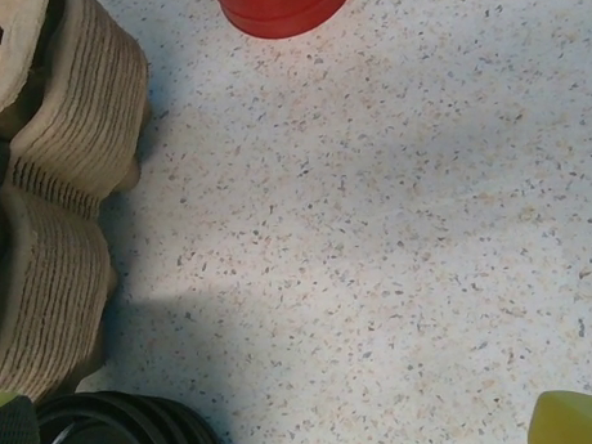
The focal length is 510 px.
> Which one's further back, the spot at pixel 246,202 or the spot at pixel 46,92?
The spot at pixel 246,202, by depth.
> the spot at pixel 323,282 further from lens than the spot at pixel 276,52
No.
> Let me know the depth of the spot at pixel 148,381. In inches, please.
About 10.6 inches from the camera.
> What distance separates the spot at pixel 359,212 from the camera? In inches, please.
Estimated at 10.5 inches.
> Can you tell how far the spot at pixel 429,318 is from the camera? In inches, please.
About 9.6 inches.
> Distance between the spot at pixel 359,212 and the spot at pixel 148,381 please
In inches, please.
Looks like 5.8 inches.
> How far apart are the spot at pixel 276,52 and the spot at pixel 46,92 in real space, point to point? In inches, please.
Around 5.6 inches.
